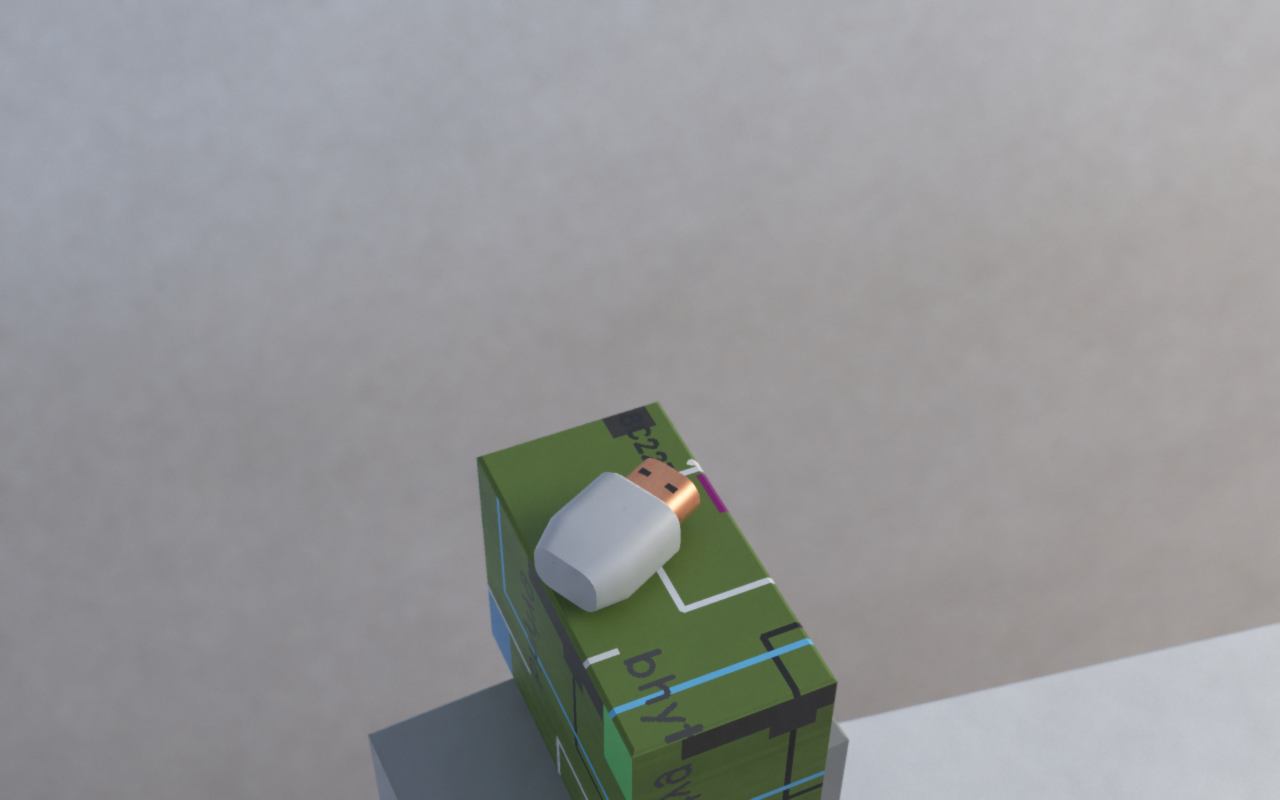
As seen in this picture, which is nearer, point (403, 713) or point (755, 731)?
point (755, 731)

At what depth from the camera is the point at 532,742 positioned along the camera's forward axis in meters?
0.315

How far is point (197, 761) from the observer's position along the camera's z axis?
816 mm

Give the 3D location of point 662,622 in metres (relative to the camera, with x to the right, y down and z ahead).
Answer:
(0.004, 0.035, 0.271)

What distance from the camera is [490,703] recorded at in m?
0.321

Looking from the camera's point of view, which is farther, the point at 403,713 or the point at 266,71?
the point at 403,713

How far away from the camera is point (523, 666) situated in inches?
12.26

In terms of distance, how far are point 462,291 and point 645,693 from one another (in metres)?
0.413

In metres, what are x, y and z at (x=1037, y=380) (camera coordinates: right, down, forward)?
(0.181, -0.009, 0.787)

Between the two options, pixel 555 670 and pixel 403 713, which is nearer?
pixel 555 670

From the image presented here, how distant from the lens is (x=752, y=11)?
606 mm

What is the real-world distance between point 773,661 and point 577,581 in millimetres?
33

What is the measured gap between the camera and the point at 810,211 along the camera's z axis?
0.678 meters

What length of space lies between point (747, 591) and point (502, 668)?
1.866 feet

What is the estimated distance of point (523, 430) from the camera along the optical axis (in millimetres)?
721

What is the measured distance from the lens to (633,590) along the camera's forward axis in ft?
0.887

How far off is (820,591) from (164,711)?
0.317 m

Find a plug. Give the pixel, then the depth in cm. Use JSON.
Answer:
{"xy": [615, 534], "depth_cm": 26.8}
